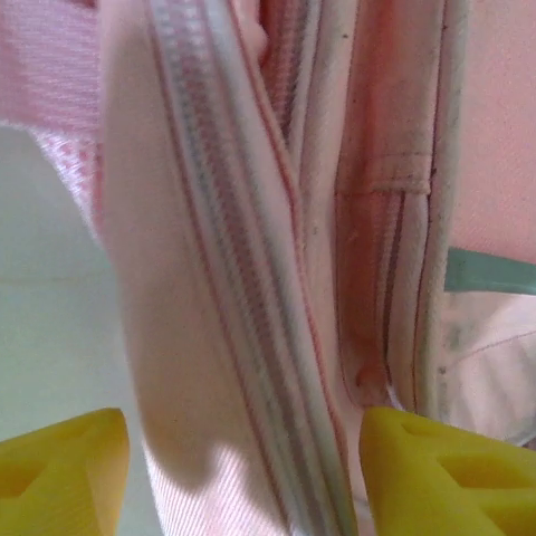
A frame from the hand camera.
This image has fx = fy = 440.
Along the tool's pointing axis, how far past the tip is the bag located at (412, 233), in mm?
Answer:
About 30 mm.
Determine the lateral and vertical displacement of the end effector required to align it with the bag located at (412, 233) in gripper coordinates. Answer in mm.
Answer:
Right 41 mm, up 33 mm.
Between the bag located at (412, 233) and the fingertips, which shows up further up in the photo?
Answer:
The bag located at (412, 233).
